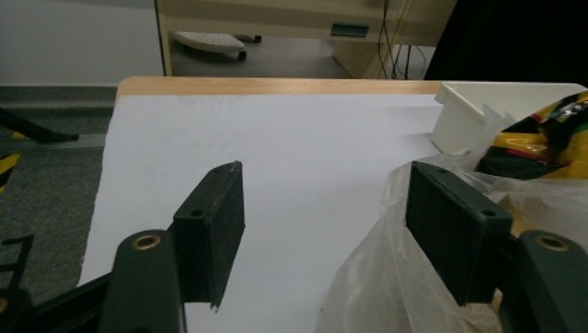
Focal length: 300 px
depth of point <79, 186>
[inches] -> 39.3 inches
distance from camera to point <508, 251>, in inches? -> 2.6 inches
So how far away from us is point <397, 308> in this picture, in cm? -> 23.0 centimetres
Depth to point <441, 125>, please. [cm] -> 40.0 centimetres
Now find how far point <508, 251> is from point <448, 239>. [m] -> 0.014 metres
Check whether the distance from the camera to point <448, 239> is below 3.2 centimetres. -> no
